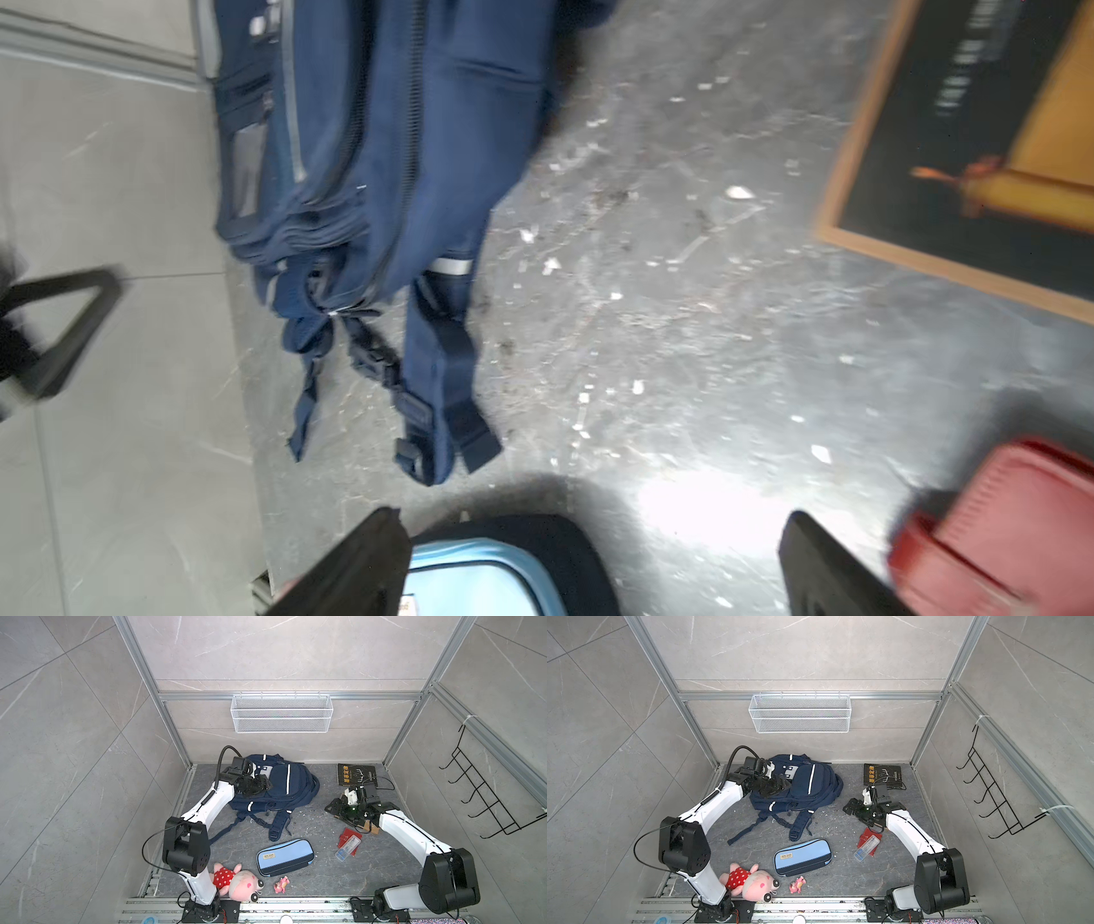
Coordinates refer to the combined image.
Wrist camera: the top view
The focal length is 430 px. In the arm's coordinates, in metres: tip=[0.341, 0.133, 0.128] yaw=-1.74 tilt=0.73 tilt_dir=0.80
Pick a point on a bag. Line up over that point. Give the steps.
Bag: pixel (402, 94)
Where the gripper would land: (748, 385)
Error right in the picture ~ -0.132 m
Error up in the picture ~ 0.118 m
Picture right, in the arm's axes = (cos(yaw), sin(yaw)) = (cos(-1.74), sin(-1.74)) = (-0.168, -0.986)
Picture up, in the arm's axes = (-sin(yaw), cos(yaw)) = (0.986, -0.168)
Move = error right * picture right + error up * picture up = -0.132 * (-0.168, -0.986) + 0.118 * (0.986, -0.168) = (0.139, 0.110) m
Goal = tip + move = (0.341, 0.133) + (0.139, 0.110) = (0.480, 0.243) m
Distance to move = sqrt(0.139**2 + 0.110**2) = 0.177 m
Lined up before the move (within 0.02 m)? 0.177 >= 0.02, so no
